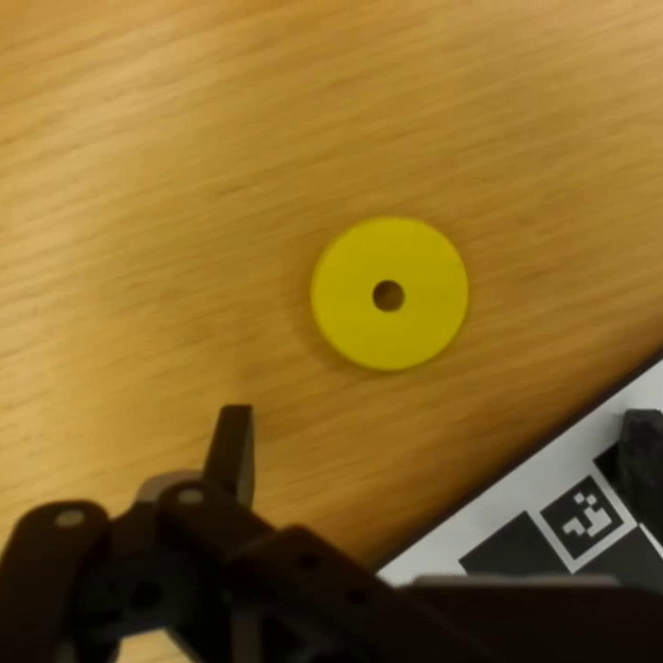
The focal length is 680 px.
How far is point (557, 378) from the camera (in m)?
0.170
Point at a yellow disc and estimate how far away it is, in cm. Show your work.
Position in the image: (390, 288)
Edge pixels: (311, 293), (467, 293)
Apparent span = 467 − 311 = 156 px
Actual span ≈ 3.6 cm
Depth = focal length × actual span ÷ apparent span = 680 × 3.6 ÷ 156 = 15.7 cm
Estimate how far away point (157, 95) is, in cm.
16.2
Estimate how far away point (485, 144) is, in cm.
16.4
